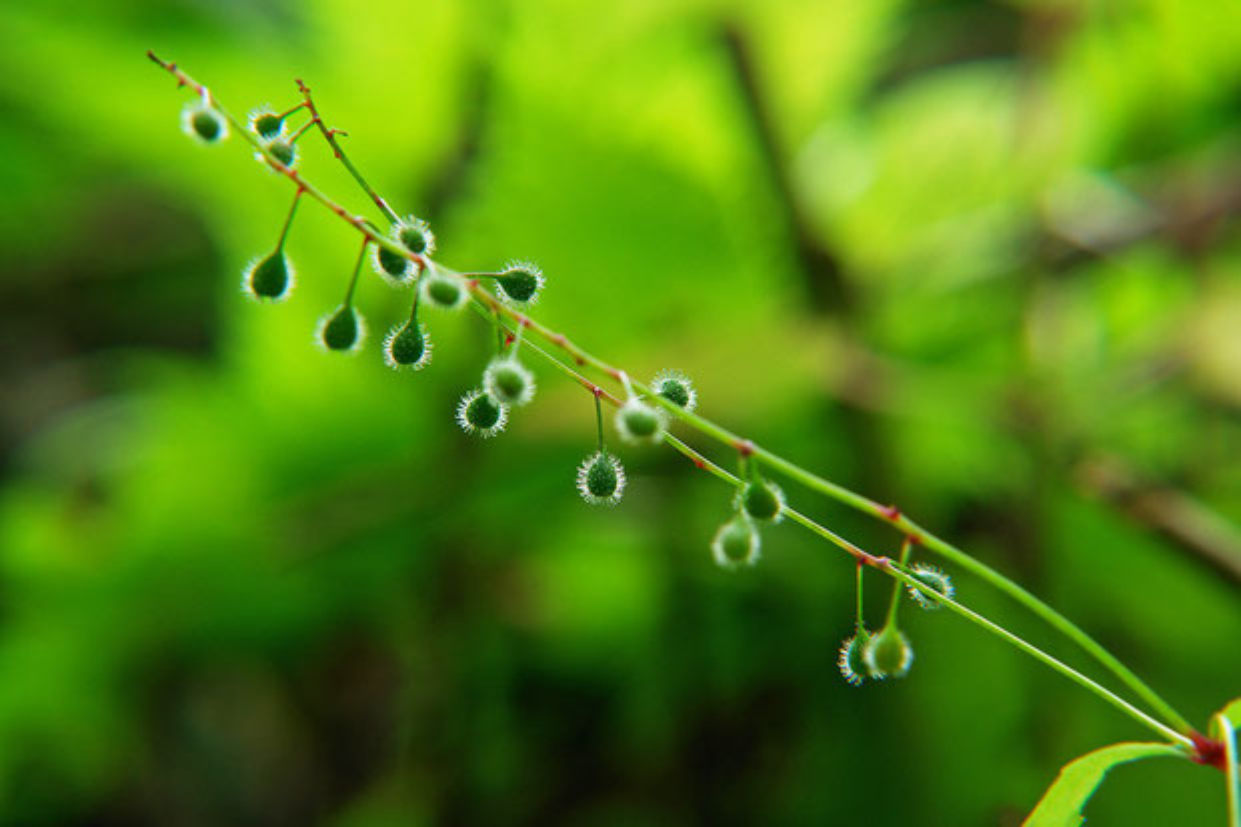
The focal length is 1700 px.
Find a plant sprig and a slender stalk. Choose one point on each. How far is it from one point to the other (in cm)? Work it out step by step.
Plant sprig: at (709, 429), depth ≈ 13.3 cm
Slender stalk: at (741, 445), depth ≈ 13.4 cm
Difference in the image plane ≈ 0.3 cm
Depth difference = 13.4 − 13.3 = 0.1 cm
Total distance = √(difference in the image plane² + depth difference²) = √(0.3² + 0.1²) = 0.3 cm
